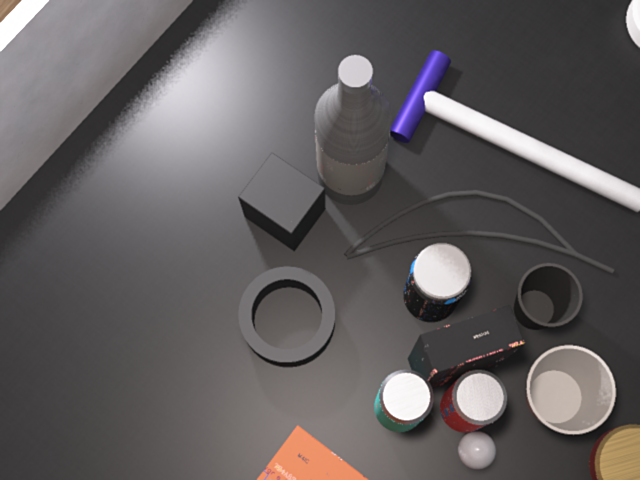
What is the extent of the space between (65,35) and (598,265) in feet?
2.09

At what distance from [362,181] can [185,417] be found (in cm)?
32.1

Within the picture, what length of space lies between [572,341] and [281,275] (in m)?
0.33

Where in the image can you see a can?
(473, 401)

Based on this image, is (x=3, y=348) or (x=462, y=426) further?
(x=3, y=348)

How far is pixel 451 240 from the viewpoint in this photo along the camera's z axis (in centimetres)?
120.4

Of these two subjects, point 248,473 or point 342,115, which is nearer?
point 342,115

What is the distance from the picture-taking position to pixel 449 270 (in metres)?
1.05

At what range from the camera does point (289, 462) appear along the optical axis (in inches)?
35.89

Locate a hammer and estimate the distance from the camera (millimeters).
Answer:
(500, 135), 1207 millimeters

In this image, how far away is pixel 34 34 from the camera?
108.8cm

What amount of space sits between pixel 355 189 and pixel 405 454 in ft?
0.96

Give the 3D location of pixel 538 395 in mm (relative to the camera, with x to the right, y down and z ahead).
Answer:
(238, 169, 1158)

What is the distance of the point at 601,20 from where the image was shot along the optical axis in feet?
4.15

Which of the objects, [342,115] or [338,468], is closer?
[338,468]

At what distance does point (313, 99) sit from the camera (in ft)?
4.09

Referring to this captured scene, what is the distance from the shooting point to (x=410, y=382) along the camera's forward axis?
1.03 m

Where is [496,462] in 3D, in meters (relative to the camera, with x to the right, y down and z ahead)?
(0.190, 0.239, 1.146)

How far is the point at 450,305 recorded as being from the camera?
1.08 m
